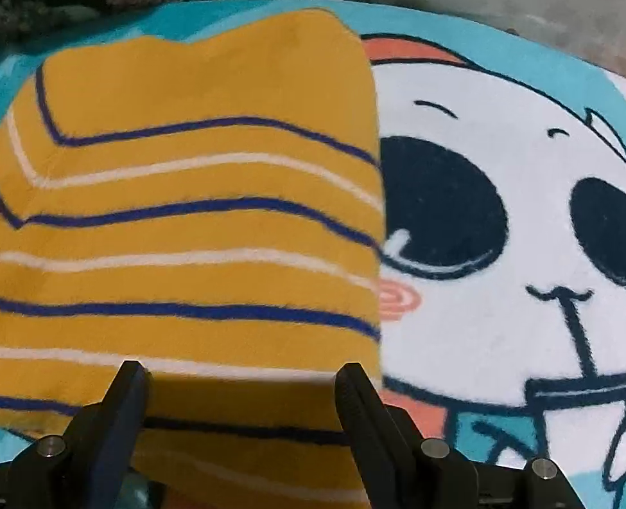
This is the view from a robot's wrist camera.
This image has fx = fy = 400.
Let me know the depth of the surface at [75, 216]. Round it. That's 0.15 meters.
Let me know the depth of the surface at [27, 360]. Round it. That's 0.12 meters.
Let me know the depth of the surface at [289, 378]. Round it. That's 0.13 meters.
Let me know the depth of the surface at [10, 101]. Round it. That's 0.27 meters.
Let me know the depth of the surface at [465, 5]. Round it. That's 0.33 meters.
